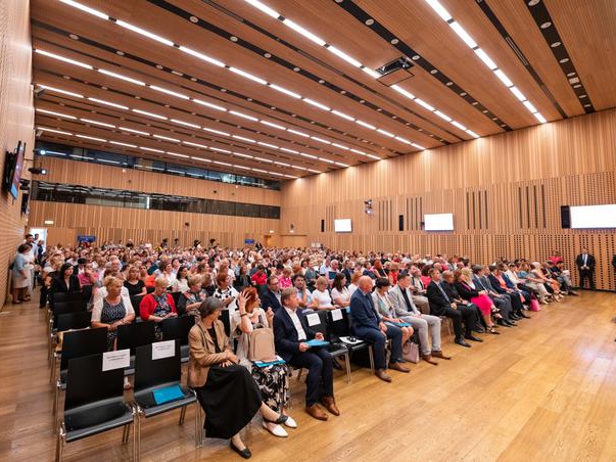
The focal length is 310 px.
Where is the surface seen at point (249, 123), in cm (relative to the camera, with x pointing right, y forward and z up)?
(-241, 1298, 451)

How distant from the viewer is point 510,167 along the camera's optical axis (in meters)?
12.9

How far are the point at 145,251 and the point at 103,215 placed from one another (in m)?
8.33

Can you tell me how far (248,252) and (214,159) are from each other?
8.31 meters

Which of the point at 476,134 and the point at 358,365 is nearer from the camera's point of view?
the point at 358,365

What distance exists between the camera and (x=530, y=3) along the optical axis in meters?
5.97

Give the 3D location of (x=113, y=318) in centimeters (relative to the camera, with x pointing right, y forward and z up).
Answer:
(-242, 395, -109)

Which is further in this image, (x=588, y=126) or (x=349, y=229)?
(x=349, y=229)

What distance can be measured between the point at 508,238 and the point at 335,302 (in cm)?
1095

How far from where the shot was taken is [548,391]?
3.47 meters

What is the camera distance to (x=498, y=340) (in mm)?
5369

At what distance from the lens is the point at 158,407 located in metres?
2.45

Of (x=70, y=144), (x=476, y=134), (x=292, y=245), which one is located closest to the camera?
(x=476, y=134)

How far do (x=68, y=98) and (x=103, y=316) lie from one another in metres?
10.8

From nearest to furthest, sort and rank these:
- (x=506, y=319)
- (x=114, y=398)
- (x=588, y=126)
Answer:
(x=114, y=398), (x=506, y=319), (x=588, y=126)

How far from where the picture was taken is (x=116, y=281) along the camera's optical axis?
3946mm

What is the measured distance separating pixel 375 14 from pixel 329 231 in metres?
15.0

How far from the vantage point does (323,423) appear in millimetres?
2957

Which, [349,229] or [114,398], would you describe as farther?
[349,229]

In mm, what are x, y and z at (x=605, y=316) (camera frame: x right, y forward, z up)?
(6956, 6854, -1995)

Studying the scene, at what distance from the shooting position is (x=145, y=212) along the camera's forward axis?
2000 centimetres

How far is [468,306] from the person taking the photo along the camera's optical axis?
565 cm

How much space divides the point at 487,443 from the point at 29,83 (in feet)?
40.2
